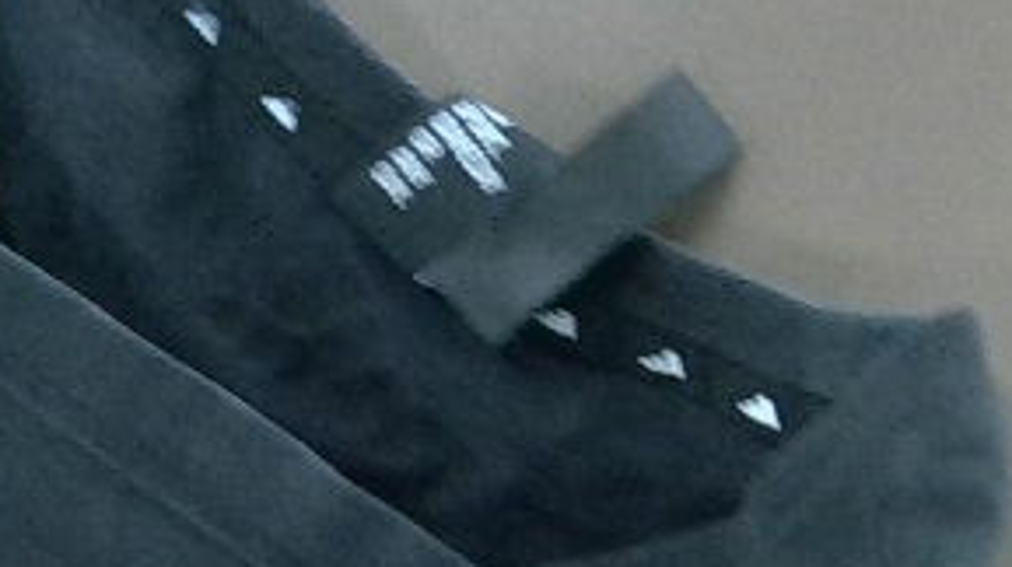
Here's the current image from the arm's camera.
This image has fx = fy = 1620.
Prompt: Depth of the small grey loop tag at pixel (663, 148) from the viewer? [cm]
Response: 26 cm

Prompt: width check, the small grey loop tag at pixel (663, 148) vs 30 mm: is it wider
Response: Nope

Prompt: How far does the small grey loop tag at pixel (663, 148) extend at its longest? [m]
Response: 0.05 m

